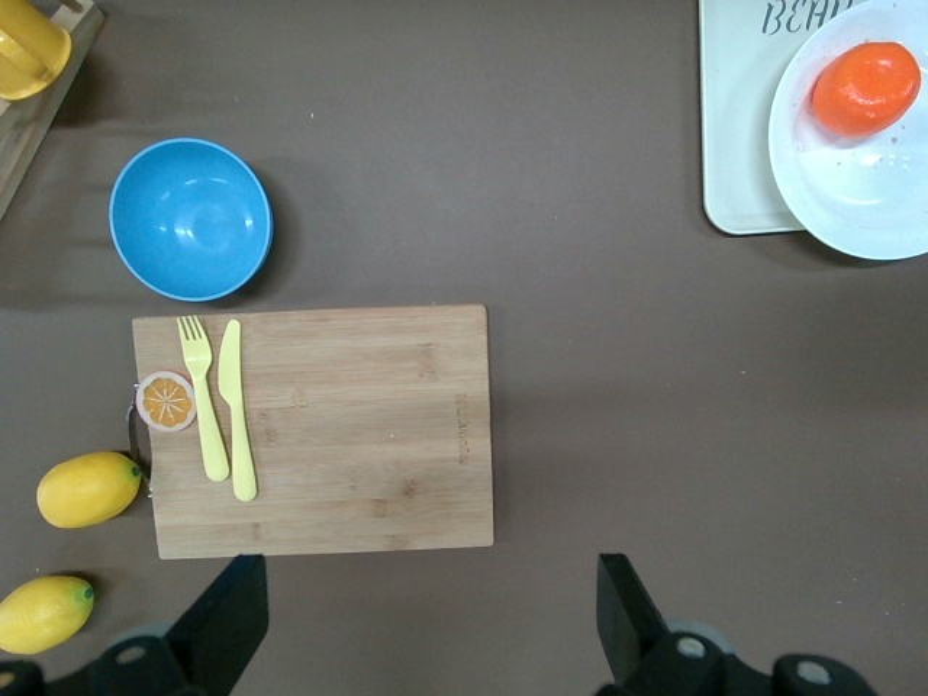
Is the cutting board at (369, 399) sitting left or right of the fingertips?
left

Robot, how far forward along the gripper's pointing direction is the cutting board from your fingertips?
~369mm

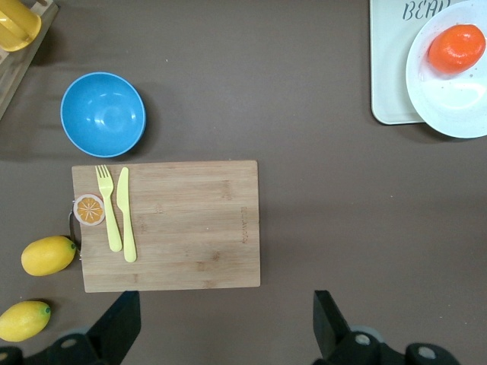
Is the cutting board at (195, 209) sitting left or right of the fingertips?
left

Robot, how far forward along the gripper's pointing direction is the cutting board from your fingertips?
~370mm

